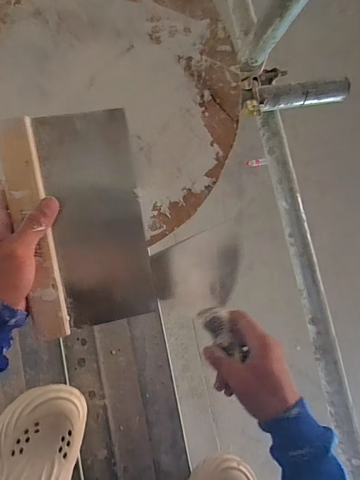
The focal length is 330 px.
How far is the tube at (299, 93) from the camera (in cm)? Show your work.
Opposite edges: (258, 99), (350, 89)
Physical size ≈ 18.3 cm
Size in the image = √((350 - 258)² + (99 - 89)²) = 93 px
Depth = focal length × physical size / size in the image = 330 × 18.3 / 93 = 64.9 cm
